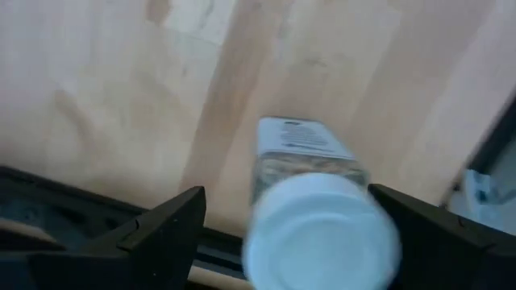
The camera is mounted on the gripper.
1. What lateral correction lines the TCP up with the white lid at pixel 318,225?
0.5 centimeters to the right
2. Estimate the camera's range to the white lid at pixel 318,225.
6.7 centimeters
